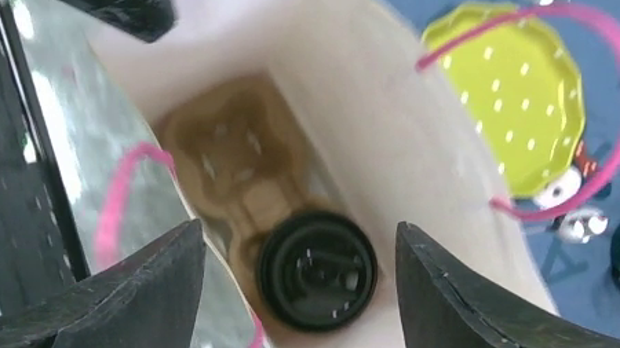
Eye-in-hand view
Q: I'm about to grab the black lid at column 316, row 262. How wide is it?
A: About 8.2 cm.
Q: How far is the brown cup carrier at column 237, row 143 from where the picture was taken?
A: About 47.4 cm.
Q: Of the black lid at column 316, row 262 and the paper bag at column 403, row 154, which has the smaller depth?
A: The paper bag.
